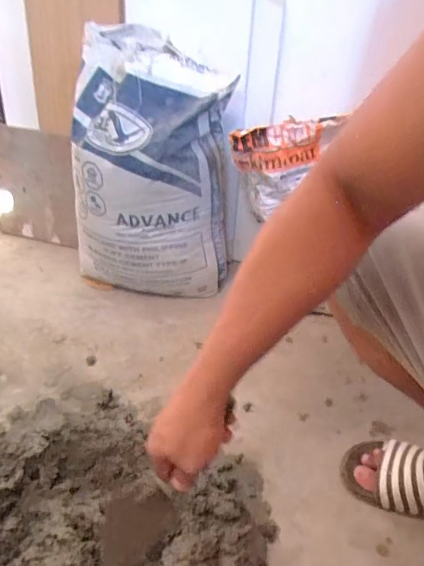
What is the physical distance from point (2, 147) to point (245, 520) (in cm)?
114.7

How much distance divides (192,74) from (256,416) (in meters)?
0.66

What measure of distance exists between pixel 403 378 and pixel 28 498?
1.795 feet

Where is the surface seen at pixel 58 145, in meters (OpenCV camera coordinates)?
(-0.398, -0.358, 1.096)

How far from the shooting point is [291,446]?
71.8cm

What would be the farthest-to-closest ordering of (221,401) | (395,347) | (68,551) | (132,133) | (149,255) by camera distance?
(149,255), (132,133), (68,551), (395,347), (221,401)

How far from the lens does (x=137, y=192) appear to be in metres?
0.85

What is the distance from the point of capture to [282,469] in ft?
2.25

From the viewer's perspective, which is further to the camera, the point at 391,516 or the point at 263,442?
the point at 263,442

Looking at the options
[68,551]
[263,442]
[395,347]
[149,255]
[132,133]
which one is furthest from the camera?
[149,255]

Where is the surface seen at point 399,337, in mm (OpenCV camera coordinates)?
(207, 60, 466)

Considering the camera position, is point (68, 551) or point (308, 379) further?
point (308, 379)

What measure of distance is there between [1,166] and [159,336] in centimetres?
72.4

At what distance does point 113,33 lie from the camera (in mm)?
891

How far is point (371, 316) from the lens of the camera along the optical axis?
48.0cm

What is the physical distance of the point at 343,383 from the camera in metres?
0.84

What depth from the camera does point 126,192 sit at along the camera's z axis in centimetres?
85.5

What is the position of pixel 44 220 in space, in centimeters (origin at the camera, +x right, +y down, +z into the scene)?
(-47.9, -17.8, 120.9)

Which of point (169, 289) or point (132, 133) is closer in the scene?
point (132, 133)

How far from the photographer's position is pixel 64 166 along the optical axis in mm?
1102

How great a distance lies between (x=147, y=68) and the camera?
79.2cm

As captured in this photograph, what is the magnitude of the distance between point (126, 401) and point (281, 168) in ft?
1.70

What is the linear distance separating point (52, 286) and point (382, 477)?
2.776ft
